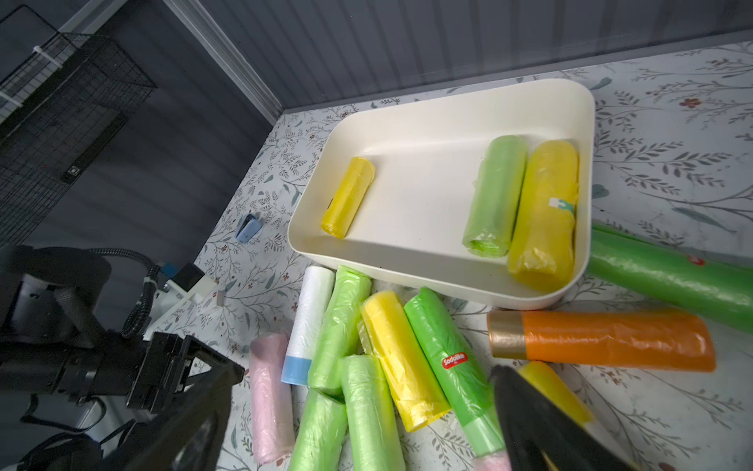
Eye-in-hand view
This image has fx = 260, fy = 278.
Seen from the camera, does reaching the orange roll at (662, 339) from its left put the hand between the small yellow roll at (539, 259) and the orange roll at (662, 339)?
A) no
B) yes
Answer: B)
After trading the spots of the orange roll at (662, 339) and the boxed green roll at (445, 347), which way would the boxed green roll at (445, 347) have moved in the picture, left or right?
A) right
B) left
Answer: A)
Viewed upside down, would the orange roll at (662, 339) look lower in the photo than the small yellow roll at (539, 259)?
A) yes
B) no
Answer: B)
